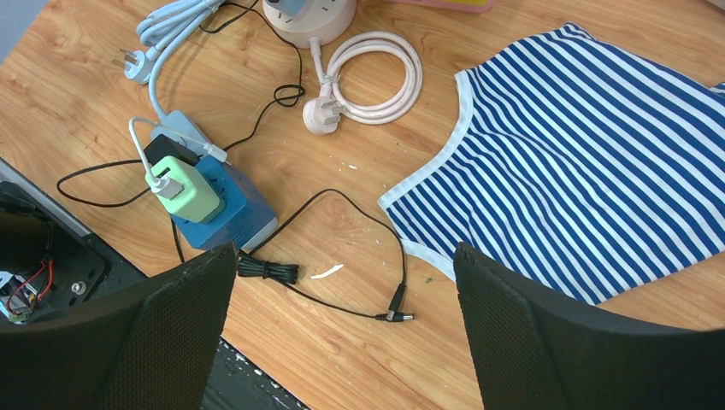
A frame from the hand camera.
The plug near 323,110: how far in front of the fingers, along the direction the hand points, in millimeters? About 219mm.
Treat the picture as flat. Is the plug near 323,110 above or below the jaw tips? In the picture, the plug near 323,110 is above the jaw tips.
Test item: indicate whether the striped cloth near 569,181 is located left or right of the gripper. Right, no doubt.
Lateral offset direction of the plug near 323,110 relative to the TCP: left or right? Going by the photo, left.
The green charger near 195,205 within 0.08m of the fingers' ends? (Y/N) N
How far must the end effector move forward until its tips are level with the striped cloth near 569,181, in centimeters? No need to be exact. Something like 13cm.
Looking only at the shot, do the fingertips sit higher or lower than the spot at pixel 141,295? In the shot, the fingertips appear higher than the spot at pixel 141,295.
